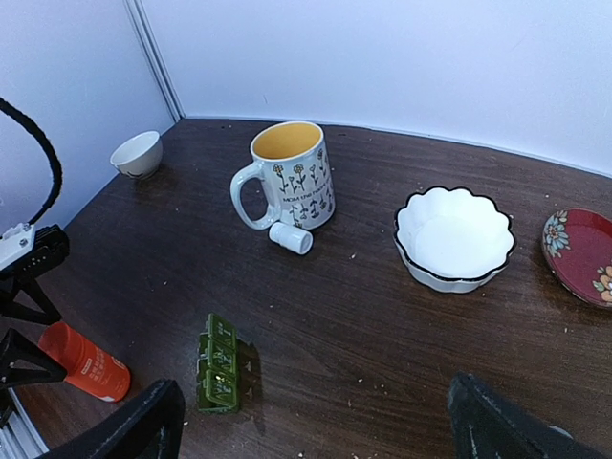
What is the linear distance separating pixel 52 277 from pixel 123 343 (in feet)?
0.862

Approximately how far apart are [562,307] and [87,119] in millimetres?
926

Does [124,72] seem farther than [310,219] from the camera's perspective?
Yes

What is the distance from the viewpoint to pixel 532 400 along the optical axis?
22.7 cm

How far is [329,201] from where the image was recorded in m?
0.413

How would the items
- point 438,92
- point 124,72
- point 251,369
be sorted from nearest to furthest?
1. point 251,369
2. point 438,92
3. point 124,72

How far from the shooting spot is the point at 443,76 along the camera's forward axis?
1.550ft

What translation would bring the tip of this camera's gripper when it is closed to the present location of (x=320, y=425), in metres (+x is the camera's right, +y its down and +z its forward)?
(0.008, 0.125, 0.166)

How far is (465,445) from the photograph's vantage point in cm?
7.8

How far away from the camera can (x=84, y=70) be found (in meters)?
0.554

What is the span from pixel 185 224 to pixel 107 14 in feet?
1.899

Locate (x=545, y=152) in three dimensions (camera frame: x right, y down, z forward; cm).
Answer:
(42.2, -13.4, 46.7)

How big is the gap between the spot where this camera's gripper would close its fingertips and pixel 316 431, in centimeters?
20.8

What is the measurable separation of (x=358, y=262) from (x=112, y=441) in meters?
0.341

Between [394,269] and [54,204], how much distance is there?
710 millimetres

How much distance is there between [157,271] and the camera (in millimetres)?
425

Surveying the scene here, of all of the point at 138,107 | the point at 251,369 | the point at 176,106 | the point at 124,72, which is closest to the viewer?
the point at 251,369

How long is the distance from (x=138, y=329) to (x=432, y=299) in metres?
0.356

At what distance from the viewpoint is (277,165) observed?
347 mm

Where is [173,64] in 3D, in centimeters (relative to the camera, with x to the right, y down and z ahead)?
(-34.9, -41.4, 70.7)

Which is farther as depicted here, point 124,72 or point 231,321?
point 124,72

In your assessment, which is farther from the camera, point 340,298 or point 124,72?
point 124,72

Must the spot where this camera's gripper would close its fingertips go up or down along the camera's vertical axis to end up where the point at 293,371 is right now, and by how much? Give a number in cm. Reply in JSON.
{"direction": "down", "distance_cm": 8.8}

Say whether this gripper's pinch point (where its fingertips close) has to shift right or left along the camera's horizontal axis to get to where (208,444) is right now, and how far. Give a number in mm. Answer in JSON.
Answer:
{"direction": "left", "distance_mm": 100}

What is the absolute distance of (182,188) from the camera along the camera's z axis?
55.6 centimetres

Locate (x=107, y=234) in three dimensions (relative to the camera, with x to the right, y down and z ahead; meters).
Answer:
(-0.365, 0.014, 0.506)

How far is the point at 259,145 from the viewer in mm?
388
